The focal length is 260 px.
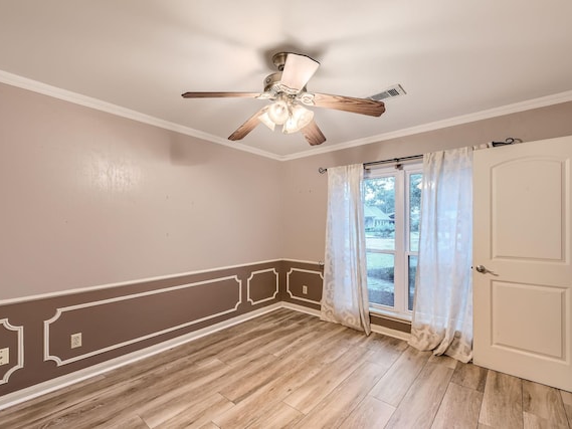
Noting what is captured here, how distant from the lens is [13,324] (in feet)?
6.74

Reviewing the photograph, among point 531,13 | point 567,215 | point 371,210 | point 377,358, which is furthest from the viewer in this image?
point 371,210

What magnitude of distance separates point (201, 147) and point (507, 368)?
152 inches

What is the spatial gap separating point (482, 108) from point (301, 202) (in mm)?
2469

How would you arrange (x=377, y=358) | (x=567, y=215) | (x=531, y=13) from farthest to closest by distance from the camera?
(x=377, y=358)
(x=567, y=215)
(x=531, y=13)

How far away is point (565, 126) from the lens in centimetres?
224

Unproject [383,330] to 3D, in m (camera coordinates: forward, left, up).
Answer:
(3.25, -1.21, -1.43)

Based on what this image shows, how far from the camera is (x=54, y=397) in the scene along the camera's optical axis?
2.11 meters

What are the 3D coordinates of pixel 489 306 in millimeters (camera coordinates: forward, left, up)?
(2420, -1901, -863)

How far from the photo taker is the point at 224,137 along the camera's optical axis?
3.43 m

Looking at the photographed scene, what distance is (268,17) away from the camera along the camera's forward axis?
1437 mm

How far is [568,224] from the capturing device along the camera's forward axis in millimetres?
2095

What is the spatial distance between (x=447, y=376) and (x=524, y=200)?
67.2 inches

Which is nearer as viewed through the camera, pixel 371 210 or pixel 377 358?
pixel 377 358

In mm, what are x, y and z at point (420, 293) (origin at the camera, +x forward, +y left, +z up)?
(2882, -1493, -877)

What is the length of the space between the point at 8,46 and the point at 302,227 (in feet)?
11.1

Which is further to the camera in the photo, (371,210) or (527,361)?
(371,210)

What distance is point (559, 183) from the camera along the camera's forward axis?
7.02 feet

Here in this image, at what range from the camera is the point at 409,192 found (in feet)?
10.3

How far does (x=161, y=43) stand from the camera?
5.47ft

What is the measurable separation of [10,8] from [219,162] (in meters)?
2.19

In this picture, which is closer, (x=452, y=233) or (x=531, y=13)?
(x=531, y=13)

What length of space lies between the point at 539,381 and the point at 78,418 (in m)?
3.60
